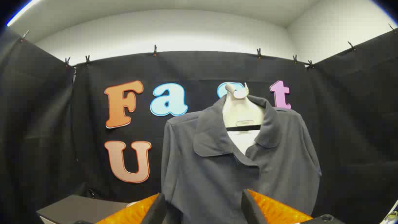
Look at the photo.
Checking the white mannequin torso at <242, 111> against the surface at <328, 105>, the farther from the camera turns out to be the surface at <328, 105>.
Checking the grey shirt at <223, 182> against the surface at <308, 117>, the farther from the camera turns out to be the surface at <308, 117>.
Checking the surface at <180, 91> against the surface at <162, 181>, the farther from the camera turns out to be the surface at <180, 91>.
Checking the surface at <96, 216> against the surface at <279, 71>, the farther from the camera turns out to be the surface at <279, 71>.
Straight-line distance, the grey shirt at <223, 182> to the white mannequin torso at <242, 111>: twenty-two centimetres.
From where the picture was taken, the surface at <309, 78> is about one hundred twenty centimetres away.
